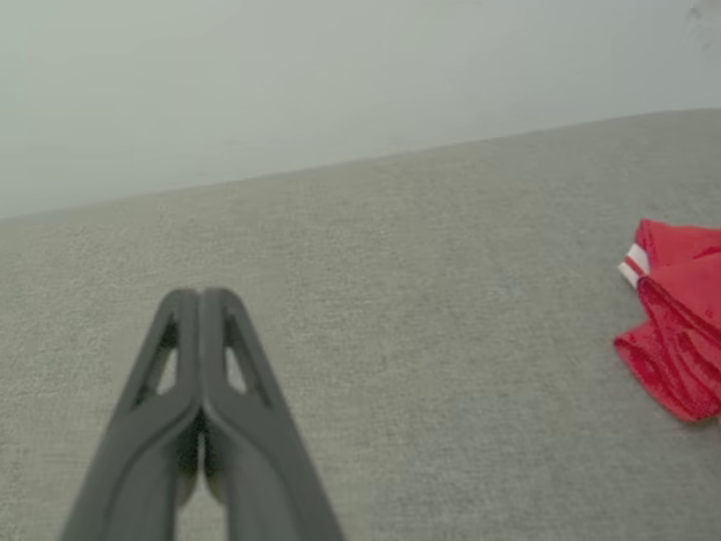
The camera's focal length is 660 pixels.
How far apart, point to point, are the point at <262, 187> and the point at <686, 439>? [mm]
About 311 millimetres.
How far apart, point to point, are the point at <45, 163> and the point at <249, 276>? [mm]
About 394 millimetres.
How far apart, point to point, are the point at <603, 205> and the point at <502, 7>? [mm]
About 281 millimetres.
